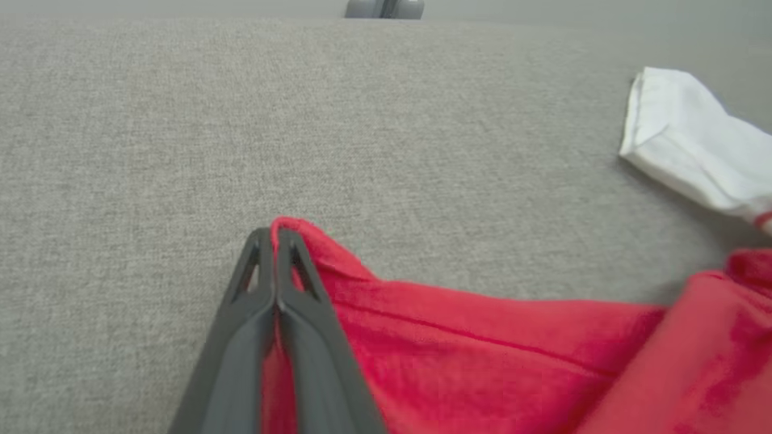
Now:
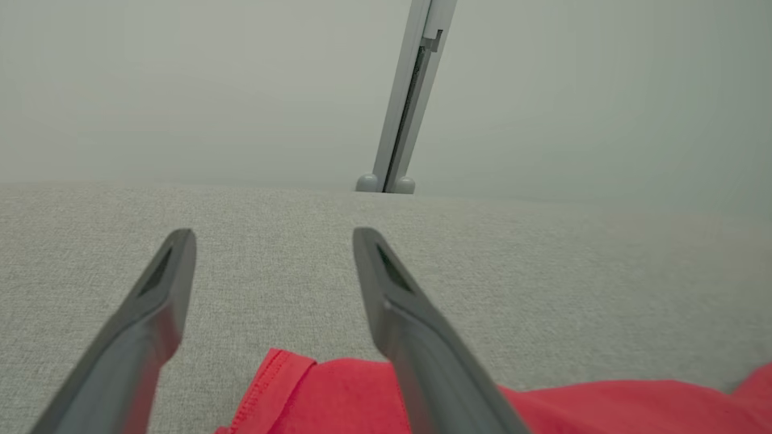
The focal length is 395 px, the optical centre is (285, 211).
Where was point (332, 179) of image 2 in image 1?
[310, 4]
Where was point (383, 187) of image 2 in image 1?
[382, 11]
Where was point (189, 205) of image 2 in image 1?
[80, 62]
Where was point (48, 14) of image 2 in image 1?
out of view
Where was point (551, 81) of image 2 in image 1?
out of view
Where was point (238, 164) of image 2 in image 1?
out of view
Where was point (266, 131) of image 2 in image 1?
out of view
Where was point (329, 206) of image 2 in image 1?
[344, 50]
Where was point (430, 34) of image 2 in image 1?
out of view
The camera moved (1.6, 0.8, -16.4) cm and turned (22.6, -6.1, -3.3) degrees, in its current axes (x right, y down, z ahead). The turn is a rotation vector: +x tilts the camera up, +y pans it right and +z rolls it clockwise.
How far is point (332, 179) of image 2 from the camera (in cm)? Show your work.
In image 1: (310, 4)
Lens distortion: small
With the camera's turn undone = (310, 4) rotated by (-22.6, 6.1, 3.3) degrees = (355, 177)
Shift in x = 355 - 332 = 23 px
Pixels from centre = 355 - 285 = 70 px
Depth = (focal length * move right - pixels from centre * move ahead) / shift = (395 * 1.6 - 70 * (-16.4)) / 23 = (632 - (-1148)) / 23 = 1780 / 23 = 77.4 cm
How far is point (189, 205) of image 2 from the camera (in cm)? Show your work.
In image 1: (80, 62)
Lens distortion: small
With the camera's turn undone = (80, 62) rotated by (-22.6, 6.1, 3.3) degrees = (146, 218)
Shift in x = 146 - 189 = -43 px
Pixels from centre = 146 - 285 = -139 px
Depth = (focal length * move right - pixels from centre * move ahead) / shift = (395 * 1.6 - (-139) * (-16.4)) / (-43) = (632 - 2279.6) / (-43) = -1647.6 / (-43) = 38.3 cm
